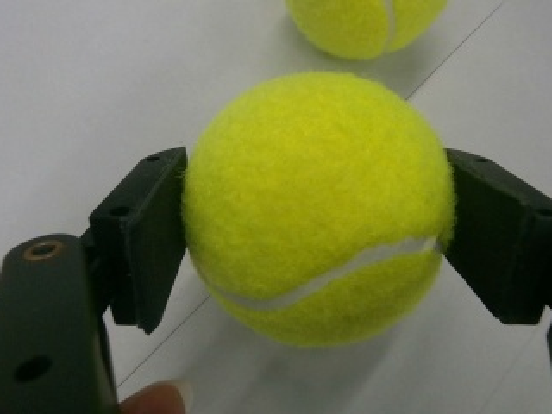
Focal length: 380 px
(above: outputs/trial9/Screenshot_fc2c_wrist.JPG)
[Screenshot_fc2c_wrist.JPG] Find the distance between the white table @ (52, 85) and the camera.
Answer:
Approximately 15.8 cm.
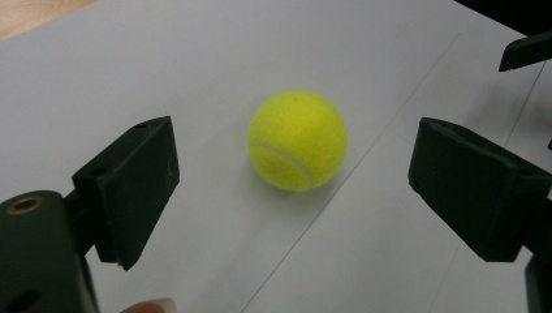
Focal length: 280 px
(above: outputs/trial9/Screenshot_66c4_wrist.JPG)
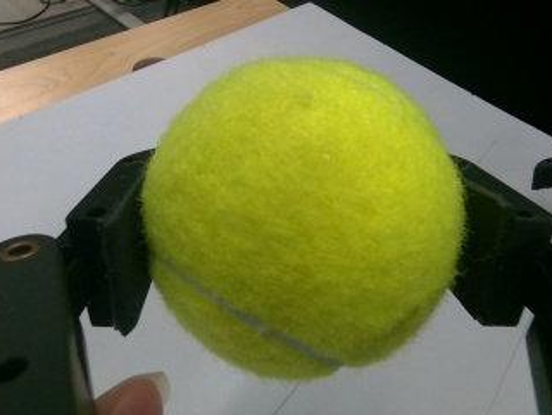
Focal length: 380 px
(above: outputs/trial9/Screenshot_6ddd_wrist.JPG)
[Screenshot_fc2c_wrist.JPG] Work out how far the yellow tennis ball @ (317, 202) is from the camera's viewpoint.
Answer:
Approximately 7.5 cm.
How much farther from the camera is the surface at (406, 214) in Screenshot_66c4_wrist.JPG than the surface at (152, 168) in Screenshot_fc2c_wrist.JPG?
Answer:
11.7 cm.
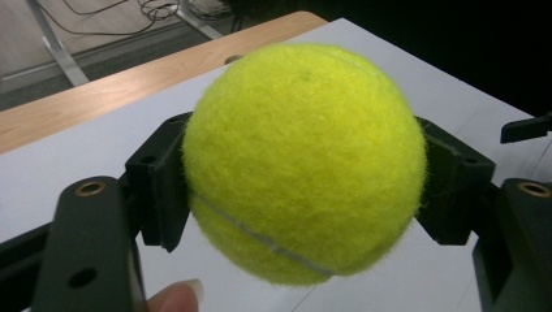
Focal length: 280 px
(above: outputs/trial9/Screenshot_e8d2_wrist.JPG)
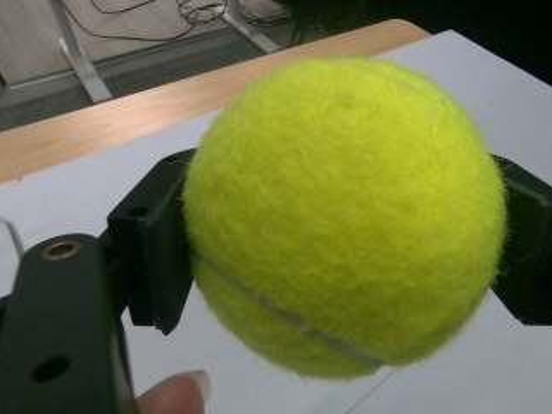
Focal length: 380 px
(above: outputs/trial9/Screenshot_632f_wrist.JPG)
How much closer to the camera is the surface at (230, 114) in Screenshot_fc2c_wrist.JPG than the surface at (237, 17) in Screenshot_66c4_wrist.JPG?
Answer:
21.0 cm.
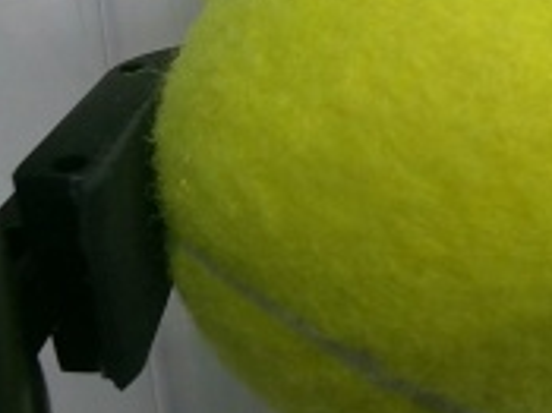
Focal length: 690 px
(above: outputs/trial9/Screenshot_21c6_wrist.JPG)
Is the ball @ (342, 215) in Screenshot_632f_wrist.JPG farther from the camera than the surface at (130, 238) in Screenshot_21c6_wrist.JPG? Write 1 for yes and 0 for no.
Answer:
0
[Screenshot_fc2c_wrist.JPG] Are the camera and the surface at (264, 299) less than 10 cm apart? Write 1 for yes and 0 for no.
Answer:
1
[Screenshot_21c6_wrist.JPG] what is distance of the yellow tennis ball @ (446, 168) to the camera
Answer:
Approximately 6.3 cm.
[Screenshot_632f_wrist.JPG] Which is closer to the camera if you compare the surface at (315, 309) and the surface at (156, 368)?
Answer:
The surface at (315, 309).
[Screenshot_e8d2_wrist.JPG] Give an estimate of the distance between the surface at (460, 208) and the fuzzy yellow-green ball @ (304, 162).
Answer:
Approximately 5.1 cm.
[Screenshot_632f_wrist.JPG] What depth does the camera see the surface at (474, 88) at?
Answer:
Approximately 46.4 cm.
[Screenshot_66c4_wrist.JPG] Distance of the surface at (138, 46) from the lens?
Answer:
Approximately 26.3 cm.
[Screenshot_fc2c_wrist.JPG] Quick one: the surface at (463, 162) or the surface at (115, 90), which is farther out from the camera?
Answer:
The surface at (115, 90).
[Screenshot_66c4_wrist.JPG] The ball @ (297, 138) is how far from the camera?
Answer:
Approximately 16.3 cm.
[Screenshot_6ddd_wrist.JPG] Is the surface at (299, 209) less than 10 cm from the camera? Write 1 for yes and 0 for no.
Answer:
1
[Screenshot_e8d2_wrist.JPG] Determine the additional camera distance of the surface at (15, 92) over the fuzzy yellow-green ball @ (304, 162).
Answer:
Approximately 122.5 cm.
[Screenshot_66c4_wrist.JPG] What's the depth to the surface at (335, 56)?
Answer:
Approximately 28.9 cm.
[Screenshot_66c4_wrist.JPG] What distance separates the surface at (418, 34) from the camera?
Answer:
Approximately 32.6 cm.
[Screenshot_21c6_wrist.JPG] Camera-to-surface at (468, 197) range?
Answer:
Approximately 6.3 cm.
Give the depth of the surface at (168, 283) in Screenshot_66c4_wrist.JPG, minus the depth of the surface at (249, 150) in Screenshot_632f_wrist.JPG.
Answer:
9.9 cm.
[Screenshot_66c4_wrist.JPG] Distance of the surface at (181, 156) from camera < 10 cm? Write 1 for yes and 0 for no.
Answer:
0
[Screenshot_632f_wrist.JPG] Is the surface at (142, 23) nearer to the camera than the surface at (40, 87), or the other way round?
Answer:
The surface at (40, 87).
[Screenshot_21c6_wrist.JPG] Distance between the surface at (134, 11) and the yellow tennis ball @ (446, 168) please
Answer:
Approximately 13.6 cm.
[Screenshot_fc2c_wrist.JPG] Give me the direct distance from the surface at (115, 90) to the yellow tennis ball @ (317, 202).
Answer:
Approximately 12.1 cm.
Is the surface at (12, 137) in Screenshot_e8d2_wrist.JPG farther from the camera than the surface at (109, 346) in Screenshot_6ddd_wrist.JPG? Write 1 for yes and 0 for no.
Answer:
1
